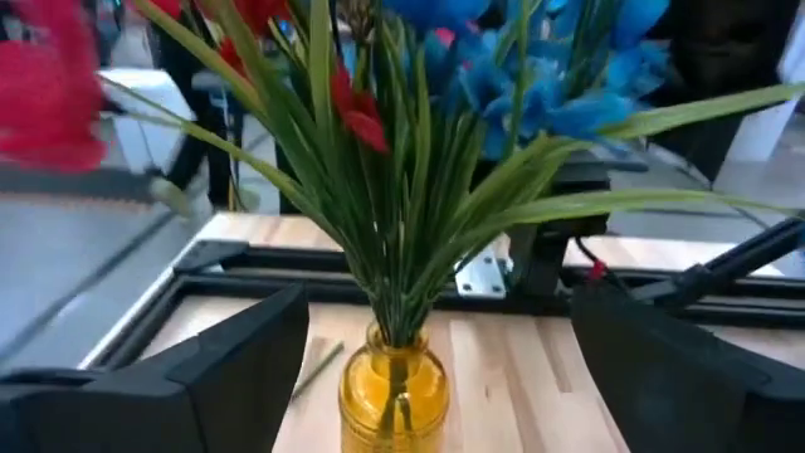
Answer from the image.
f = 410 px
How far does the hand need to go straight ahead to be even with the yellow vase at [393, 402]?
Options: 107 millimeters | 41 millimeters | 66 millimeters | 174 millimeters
66 millimeters
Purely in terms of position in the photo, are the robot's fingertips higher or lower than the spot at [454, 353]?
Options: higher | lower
higher
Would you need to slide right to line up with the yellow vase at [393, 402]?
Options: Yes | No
No
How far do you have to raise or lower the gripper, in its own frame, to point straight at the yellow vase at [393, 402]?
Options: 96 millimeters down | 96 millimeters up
96 millimeters down
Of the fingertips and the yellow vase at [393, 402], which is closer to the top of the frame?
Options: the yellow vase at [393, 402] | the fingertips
the fingertips
